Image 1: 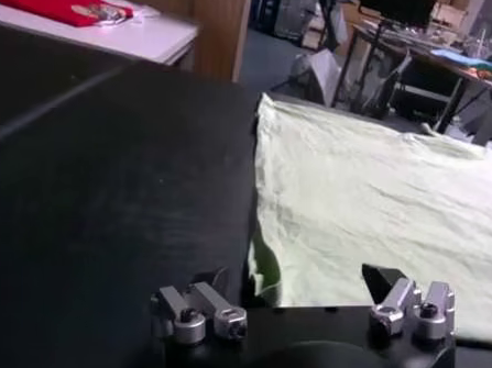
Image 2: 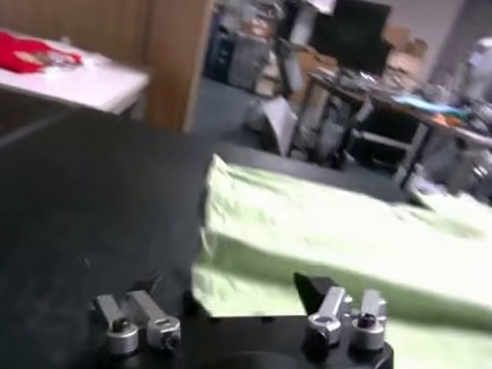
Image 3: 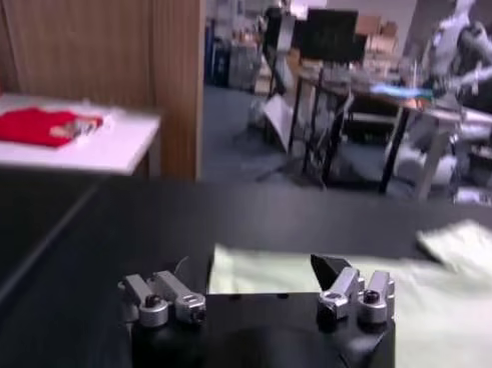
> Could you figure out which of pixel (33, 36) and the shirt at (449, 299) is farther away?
pixel (33, 36)
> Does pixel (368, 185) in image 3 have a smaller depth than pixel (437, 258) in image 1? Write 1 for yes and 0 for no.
0
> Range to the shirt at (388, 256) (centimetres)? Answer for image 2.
about 36.3 centimeters
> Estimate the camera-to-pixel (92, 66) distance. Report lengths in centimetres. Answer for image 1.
about 56.7 centimeters
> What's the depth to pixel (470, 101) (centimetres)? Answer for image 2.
about 257.5 centimeters
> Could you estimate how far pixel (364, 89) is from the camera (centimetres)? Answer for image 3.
about 209.3 centimeters
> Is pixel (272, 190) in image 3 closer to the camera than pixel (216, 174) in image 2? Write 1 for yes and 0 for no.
0
